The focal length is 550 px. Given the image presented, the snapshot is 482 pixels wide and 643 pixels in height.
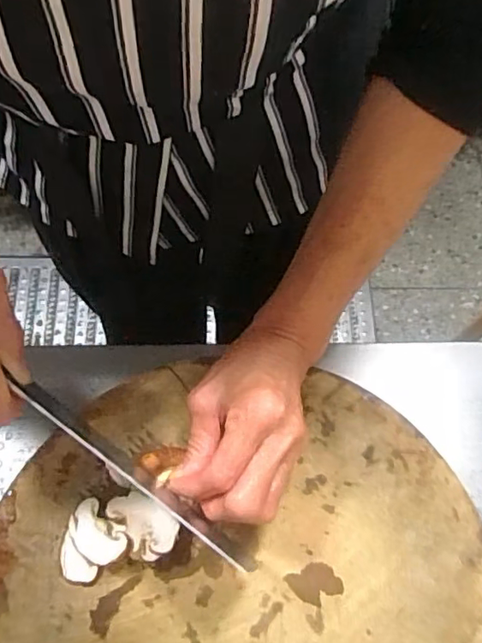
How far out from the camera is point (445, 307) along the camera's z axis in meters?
1.370

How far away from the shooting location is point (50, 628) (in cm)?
34.0

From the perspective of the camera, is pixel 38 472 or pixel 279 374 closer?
pixel 279 374

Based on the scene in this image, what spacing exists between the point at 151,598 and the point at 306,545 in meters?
0.107

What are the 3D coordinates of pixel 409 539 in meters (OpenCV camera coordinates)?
(0.117, 0.152, 0.369)

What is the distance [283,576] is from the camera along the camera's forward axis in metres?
0.358

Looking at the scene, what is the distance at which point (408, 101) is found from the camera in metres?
0.333

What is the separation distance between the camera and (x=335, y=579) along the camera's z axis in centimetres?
35.7

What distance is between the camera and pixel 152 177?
0.401 m

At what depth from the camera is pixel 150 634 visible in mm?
341

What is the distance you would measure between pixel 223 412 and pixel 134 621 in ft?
0.473

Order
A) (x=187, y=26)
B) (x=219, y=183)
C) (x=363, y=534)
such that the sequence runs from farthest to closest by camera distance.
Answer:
(x=219, y=183) > (x=363, y=534) > (x=187, y=26)

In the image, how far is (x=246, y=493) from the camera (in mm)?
308

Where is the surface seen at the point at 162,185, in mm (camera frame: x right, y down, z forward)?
(-56, -96, 409)

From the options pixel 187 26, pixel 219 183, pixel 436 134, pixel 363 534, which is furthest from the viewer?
pixel 219 183

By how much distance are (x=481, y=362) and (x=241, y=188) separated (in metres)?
0.256

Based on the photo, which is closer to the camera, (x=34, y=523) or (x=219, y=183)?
(x=34, y=523)

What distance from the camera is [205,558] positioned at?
359 millimetres

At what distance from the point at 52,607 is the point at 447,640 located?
10.02 inches

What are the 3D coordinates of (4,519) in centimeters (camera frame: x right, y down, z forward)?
(-15.6, 13.2, 36.9)

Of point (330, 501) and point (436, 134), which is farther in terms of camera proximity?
point (330, 501)

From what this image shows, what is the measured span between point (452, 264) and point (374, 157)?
3.849 ft

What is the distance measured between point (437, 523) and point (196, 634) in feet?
0.589
